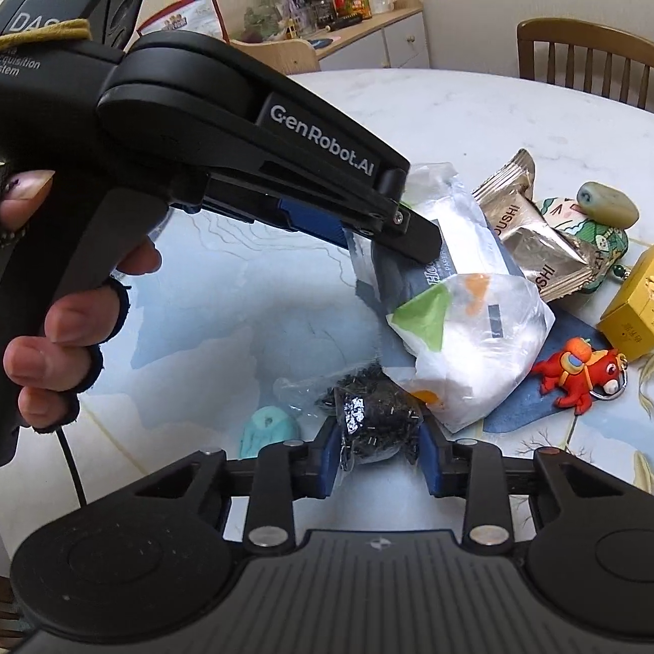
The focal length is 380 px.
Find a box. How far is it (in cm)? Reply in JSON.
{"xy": [638, 316], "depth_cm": 15.9}
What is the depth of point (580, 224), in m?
0.187
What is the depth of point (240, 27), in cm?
58.6
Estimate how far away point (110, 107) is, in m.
0.050
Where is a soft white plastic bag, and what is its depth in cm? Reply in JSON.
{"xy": [471, 323], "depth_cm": 14.8}
